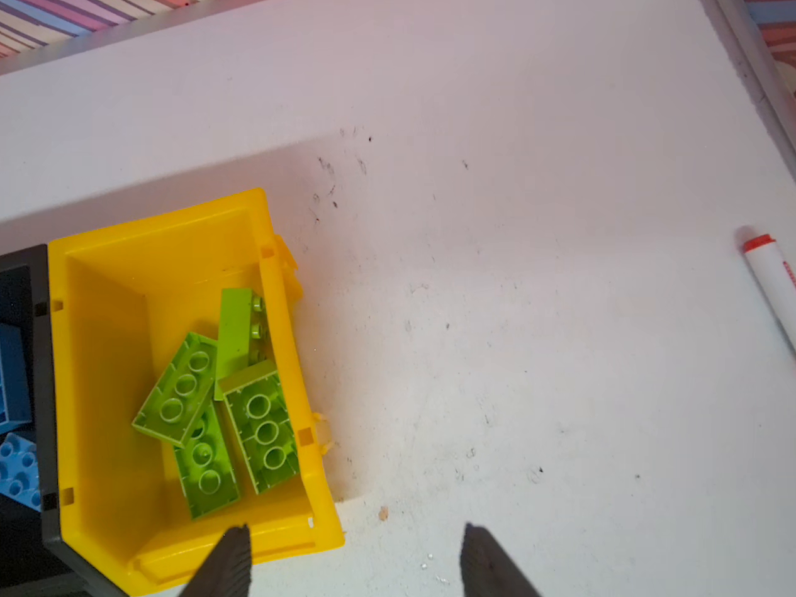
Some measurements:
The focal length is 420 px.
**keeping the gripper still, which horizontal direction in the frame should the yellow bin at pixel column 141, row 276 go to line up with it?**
Right

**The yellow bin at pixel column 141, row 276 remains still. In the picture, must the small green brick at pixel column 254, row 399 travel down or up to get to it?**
Up

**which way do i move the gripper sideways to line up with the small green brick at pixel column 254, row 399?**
Left

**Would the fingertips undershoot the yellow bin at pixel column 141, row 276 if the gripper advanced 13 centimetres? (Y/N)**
Y

